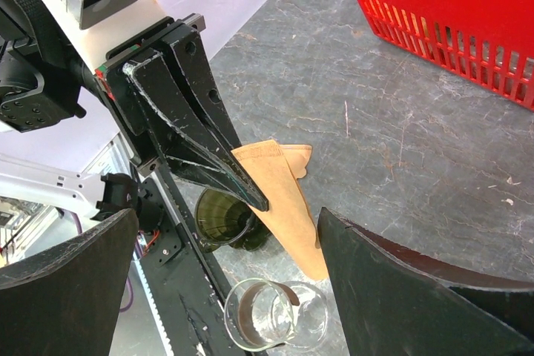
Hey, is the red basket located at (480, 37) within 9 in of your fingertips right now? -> no
